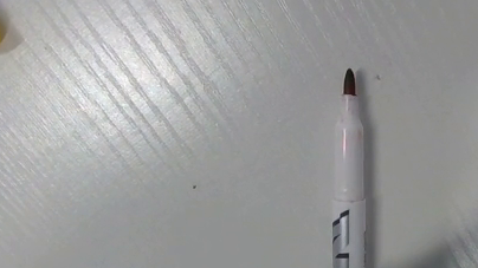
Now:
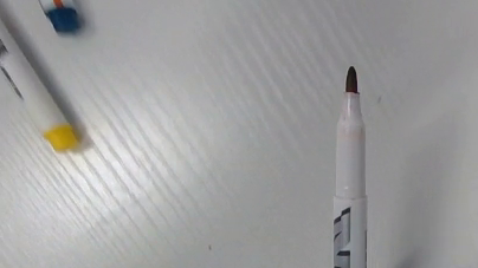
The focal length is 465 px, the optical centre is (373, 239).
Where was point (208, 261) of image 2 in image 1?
[194, 205]
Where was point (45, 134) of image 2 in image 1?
out of view
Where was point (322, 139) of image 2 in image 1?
[344, 29]
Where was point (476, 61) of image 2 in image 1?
out of view
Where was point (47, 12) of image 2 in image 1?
out of view
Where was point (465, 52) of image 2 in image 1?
out of view
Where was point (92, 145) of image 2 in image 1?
[19, 41]
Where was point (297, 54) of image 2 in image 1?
out of view
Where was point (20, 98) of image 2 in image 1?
out of view
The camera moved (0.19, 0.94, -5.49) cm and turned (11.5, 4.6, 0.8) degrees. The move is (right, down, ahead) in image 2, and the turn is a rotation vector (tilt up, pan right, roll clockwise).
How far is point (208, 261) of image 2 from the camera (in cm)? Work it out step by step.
Same point in image 1: (194, 205)
Lens distortion: small
Without the rotation = (194, 205) rotated by (-11.5, -4.6, -0.8) degrees = (148, 302)
Parallax in x = 148 - 208 = -60 px
Pixels from centre = 148 - 373 = -225 px
Depth = (focal length × move right - pixels from centre × move ahead) / parallax = (465 × 0.19 - (-225) × (-5.49)) / (-60) = (88.35 - 1235.25) / (-60) = -1146.9 / (-60) = 19.1 cm
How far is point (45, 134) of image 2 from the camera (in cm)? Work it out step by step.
Same point in image 1: out of view, so can't triangulate
Estimated depth ≈ 17.5 cm
